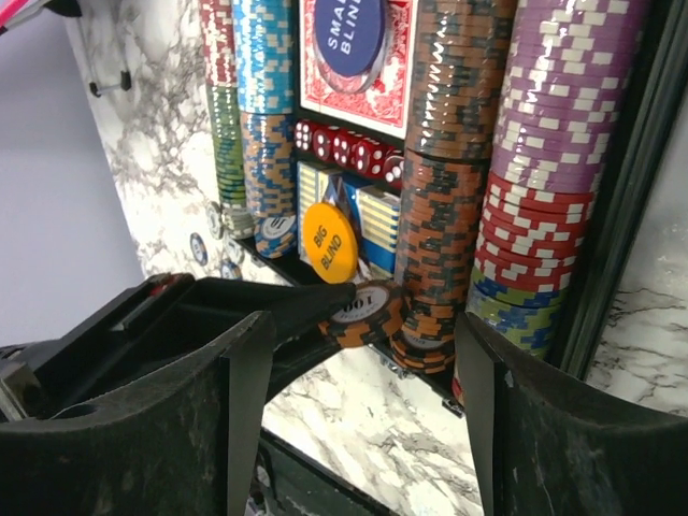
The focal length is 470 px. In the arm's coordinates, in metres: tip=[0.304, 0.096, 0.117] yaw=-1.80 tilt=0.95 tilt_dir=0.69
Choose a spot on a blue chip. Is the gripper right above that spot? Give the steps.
Blue chip: at (356, 32)
Going straight down, the gripper lands at: (477, 273)
Gap right in the picture ≈ -0.078 m
Gap up in the picture ≈ 0.094 m
Picture right, in the arm's axes = (cos(yaw), sin(yaw)) = (cos(-1.80), sin(-1.80)) = (-0.227, -0.974)
Picture up, in the arm's axes = (-sin(yaw), cos(yaw)) = (0.974, -0.227)
Move = gap right * picture right + gap up * picture up = -0.078 * (-0.227, -0.974) + 0.094 * (0.974, -0.227) = (0.109, 0.055) m
New position = tip + move = (0.304, 0.096) + (0.109, 0.055) = (0.413, 0.151) m
Length of the move = sqrt(0.109^2 + 0.055^2) = 0.122 m
Lined up (within 0.02 m)? 0.122 >= 0.02, so no
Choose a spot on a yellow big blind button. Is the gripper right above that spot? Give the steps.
Yellow big blind button: at (331, 246)
Going straight down, the gripper lands at: (477, 273)
Gap right in the picture ≈ -0.105 m
Gap up in the picture ≈ -0.015 m, ignoring height (the point only appears above the landing spot because of the viewpoint)
Picture right, in the arm's axes = (cos(yaw), sin(yaw)) = (cos(-1.80), sin(-1.80)) = (-0.227, -0.974)
Picture up, in the arm's axes = (-sin(yaw), cos(yaw)) = (0.974, -0.227)
Move = gap right * picture right + gap up * picture up = -0.105 * (-0.227, -0.974) + (-0.015) * (0.974, -0.227) = (0.009, 0.106) m
New position = tip + move = (0.304, 0.096) + (0.009, 0.106) = (0.313, 0.202) m
Length of the move = sqrt(0.009^2 + 0.106^2) = 0.106 m
Lined up (within 0.02 m)? 0.106 >= 0.02, so no
